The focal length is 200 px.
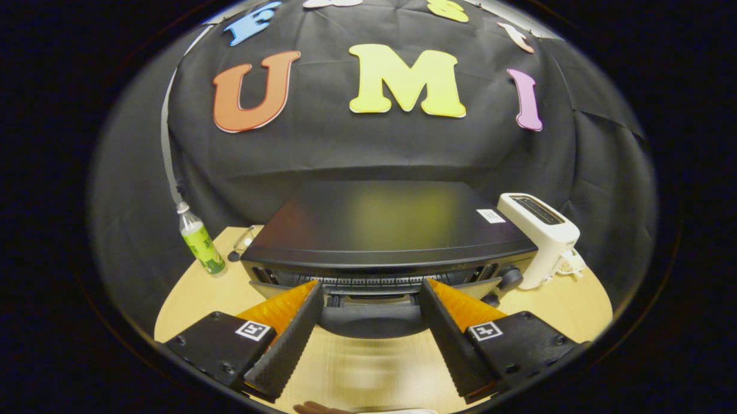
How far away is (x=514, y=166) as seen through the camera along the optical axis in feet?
1.729

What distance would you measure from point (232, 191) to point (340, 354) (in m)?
0.585

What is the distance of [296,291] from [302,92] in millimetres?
544

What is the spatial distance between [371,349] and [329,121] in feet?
1.869

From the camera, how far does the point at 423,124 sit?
477mm

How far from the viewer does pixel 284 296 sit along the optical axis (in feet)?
0.362

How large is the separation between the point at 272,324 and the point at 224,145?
2.016 ft

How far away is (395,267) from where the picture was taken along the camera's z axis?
0.153 meters

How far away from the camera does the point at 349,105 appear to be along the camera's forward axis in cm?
45.5

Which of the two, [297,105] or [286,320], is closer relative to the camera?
[286,320]

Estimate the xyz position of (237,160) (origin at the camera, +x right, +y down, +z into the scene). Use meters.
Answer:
(-0.392, -0.162, 0.476)

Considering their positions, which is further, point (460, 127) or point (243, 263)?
point (460, 127)

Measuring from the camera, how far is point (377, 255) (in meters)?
0.166

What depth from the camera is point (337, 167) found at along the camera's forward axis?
50.6 cm

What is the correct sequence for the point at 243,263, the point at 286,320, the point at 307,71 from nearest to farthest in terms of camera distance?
the point at 286,320
the point at 243,263
the point at 307,71

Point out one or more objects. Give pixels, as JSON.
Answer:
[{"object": "light wooden table", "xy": [375, 371]}]

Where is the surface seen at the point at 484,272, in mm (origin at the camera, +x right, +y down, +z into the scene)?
(122, 79, 169)

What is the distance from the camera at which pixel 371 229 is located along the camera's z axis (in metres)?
0.204
